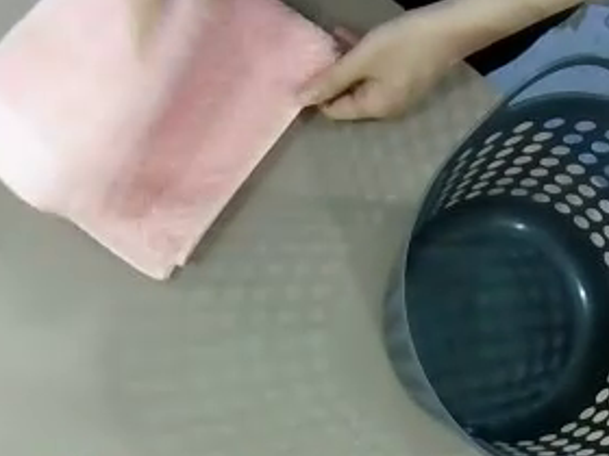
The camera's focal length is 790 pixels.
What's nearer the camera in this picture, the point at (327,213) or the point at (599,166)?
[A] the point at (327,213)
[B] the point at (599,166)
-> [B]
What's nearer the camera in this picture, the point at (542,352) or the point at (603,170)?
[A] the point at (542,352)
[B] the point at (603,170)
-> [B]
Along the viewing direction, how far away is the point at (175,122)?
[A] 1194 millimeters
[B] 625 millimeters
-> [B]
The point at (368,446) is how far from the camera?
[A] 2043 millimeters
[B] 1129 millimeters
[C] 624 millimeters
[D] 345 millimeters
-> [C]
What's the length of the vector from the point at (368,446) to the point at (175,122)?
[A] 179 millimeters
[B] 61 millimeters
[C] 105 millimeters
[D] 305 millimeters
-> [D]
The point at (438,331) — depth?
[A] 648 millimeters
[B] 1054 millimeters
-> [A]
